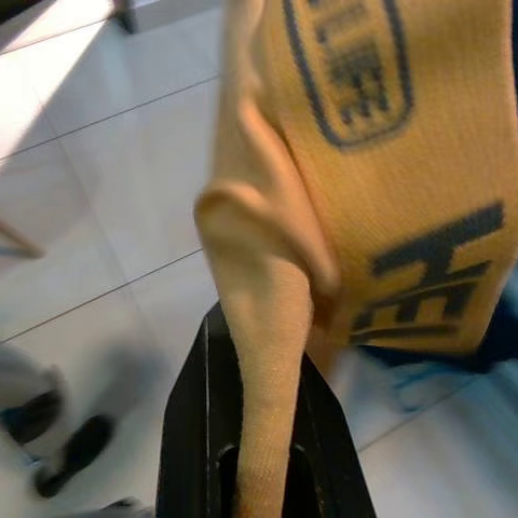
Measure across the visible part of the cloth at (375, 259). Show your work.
Physical size ≈ 6.3 cm
Opposite edges: (207, 259), (517, 259)
Size in the image = 517 - 207 = 310 px
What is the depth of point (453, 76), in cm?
6.9
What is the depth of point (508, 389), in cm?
91.1
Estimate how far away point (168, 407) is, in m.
0.072
